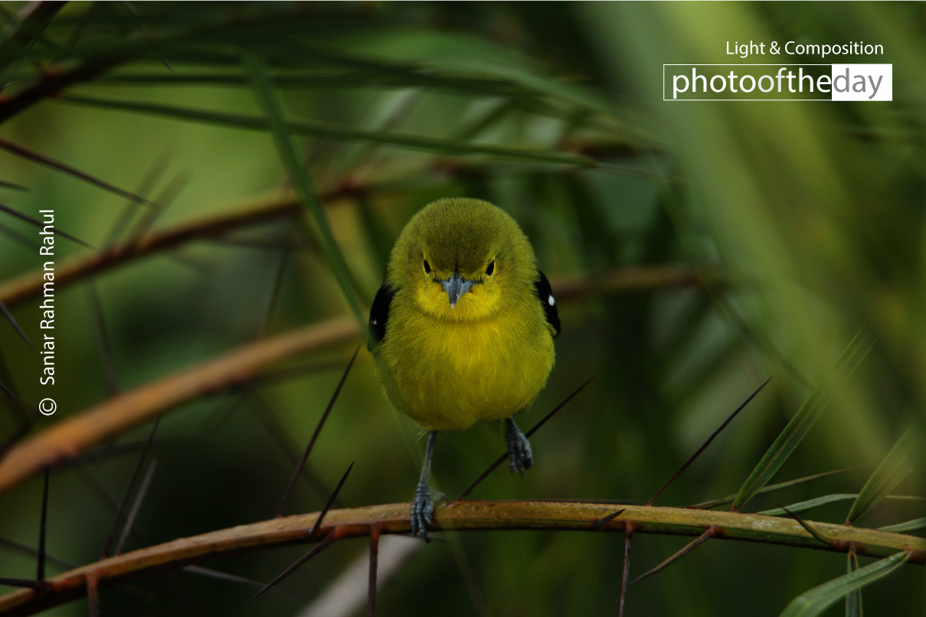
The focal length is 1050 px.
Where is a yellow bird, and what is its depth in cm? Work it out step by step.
Position in the image: (461, 328)
Edges: (425, 537), (466, 200)
Apparent span = √((466 − 425)² + (537 − 200)²) = 339 px
Physical span ≈ 9.0 cm
Distance = focal length × physical span / apparent span = 1050 × 9.0 / 339 = 27.9 cm
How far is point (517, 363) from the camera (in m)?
0.263
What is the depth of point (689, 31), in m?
0.163
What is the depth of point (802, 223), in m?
0.152
